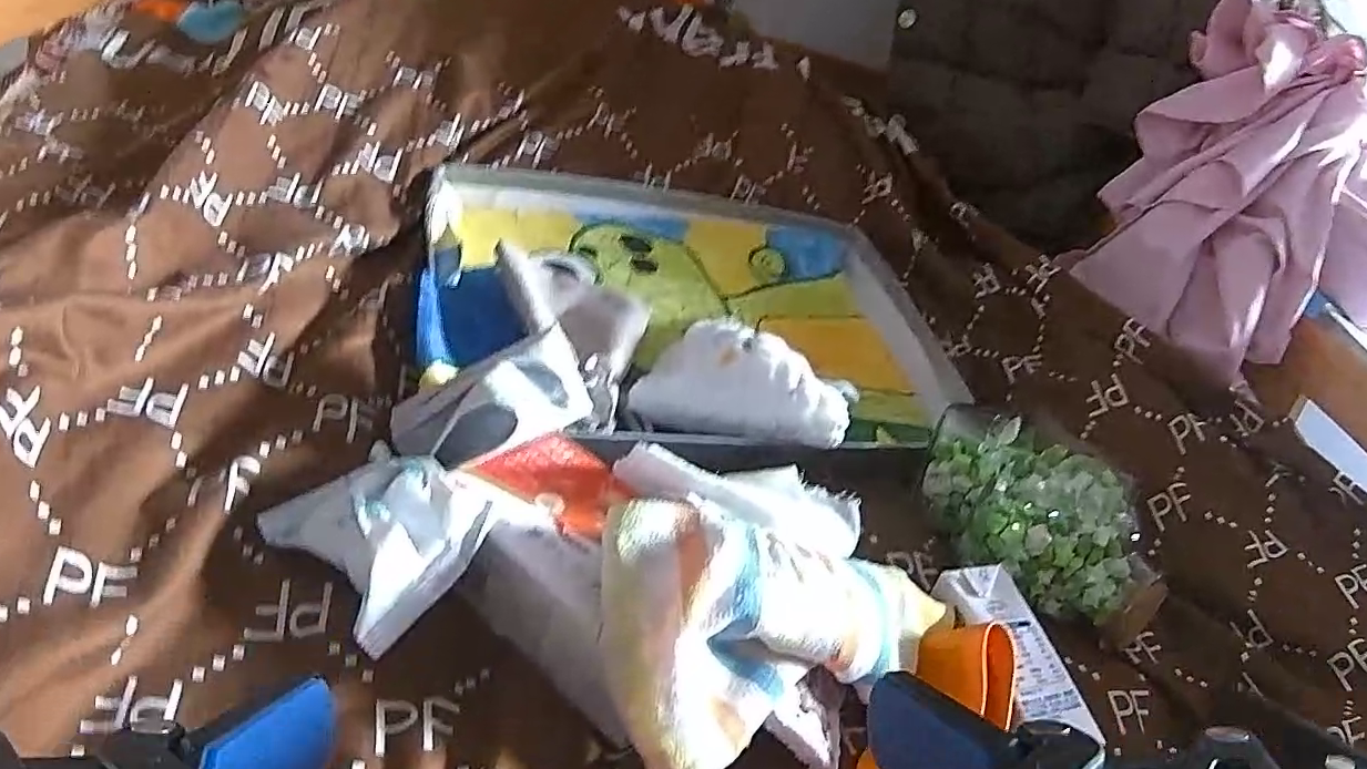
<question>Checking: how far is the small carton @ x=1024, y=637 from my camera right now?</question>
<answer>about 351 mm</answer>
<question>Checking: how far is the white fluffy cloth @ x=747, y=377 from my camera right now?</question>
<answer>about 458 mm</answer>
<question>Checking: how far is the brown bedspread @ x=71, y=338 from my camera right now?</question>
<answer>about 289 mm</answer>
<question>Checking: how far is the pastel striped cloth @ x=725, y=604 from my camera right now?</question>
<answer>about 286 mm</answer>
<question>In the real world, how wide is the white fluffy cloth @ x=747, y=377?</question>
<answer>about 112 mm</answer>
